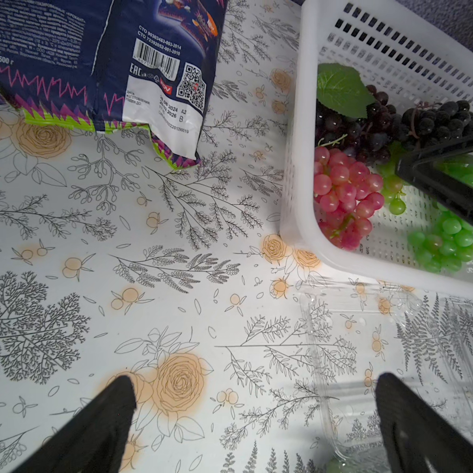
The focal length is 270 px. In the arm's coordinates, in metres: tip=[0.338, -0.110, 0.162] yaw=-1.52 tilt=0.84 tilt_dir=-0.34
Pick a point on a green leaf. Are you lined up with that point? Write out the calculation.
Green leaf: at (343, 94)
Where the gripper would land if lowered straight down: (183, 346)
Offset right in the image ~ 0.132 m
Offset up in the image ~ 0.226 m
Image right, in the arm's axes = (cos(yaw), sin(yaw)) = (cos(-1.52), sin(-1.52)) = (0.051, -0.999)
Image up, in the arm's axes = (-sin(yaw), cos(yaw)) = (0.999, 0.051)
Move = offset right * image right + offset up * image up = 0.132 * (0.051, -0.999) + 0.226 * (0.999, 0.051) = (0.233, -0.120) m
New position = tip + move = (0.338, -0.110) + (0.233, -0.120) = (0.571, -0.230) m
Length of the move = sqrt(0.233**2 + (-0.120)**2) = 0.262 m
Lined up (within 0.02 m)? 0.262 >= 0.02, so no
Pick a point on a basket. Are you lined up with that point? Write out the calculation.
Basket: at (369, 35)
Where the gripper would land if lowered straight down: (183, 346)
Offset right in the image ~ 0.158 m
Offset up in the image ~ 0.290 m
Image right, in the arm's axes = (cos(yaw), sin(yaw)) = (cos(-1.52), sin(-1.52)) = (0.051, -0.999)
Image up, in the arm's axes = (-sin(yaw), cos(yaw)) = (0.999, 0.051)
Move = offset right * image right + offset up * image up = 0.158 * (0.051, -0.999) + 0.290 * (0.999, 0.051) = (0.298, -0.143) m
New position = tip + move = (0.338, -0.110) + (0.298, -0.143) = (0.636, -0.253) m
Length of the move = sqrt(0.298**2 + (-0.143)**2) = 0.331 m
Lined up (within 0.02 m)? 0.331 >= 0.02, so no
